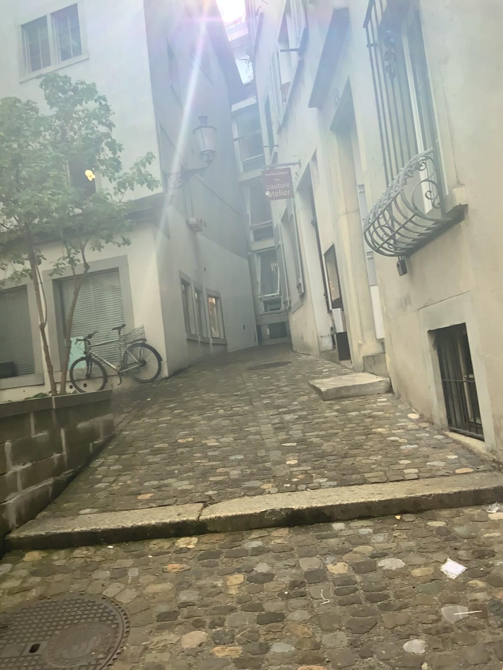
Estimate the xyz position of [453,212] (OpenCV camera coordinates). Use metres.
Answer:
(1.20, -0.68, 3.31)

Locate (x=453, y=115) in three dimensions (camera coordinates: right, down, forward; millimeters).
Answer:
(1139, -1195, 3150)

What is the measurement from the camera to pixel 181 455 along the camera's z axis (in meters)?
4.11

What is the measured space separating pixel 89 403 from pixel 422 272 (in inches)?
107

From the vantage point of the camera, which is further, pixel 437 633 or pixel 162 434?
pixel 162 434

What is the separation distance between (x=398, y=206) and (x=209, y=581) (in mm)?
2369

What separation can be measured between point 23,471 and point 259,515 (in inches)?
54.8

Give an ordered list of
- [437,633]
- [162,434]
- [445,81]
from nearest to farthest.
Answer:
[437,633], [445,81], [162,434]

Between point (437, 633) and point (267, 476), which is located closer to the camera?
point (437, 633)

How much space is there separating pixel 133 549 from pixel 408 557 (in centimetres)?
134

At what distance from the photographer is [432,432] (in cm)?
405

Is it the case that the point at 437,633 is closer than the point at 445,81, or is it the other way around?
the point at 437,633

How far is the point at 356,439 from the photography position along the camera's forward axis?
403cm

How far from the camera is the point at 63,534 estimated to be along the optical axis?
301cm

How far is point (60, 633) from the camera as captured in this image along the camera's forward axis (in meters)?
2.27

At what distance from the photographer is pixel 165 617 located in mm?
2287

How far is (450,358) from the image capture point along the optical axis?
4004mm

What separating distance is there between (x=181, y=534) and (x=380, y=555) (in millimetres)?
1019

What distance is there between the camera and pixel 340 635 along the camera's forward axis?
2.06m

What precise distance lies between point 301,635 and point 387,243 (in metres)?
2.81

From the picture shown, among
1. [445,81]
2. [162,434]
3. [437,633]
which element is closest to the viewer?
[437,633]

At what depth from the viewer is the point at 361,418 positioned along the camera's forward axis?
454 centimetres

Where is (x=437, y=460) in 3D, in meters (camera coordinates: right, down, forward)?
(1.13, 0.80, 3.38)
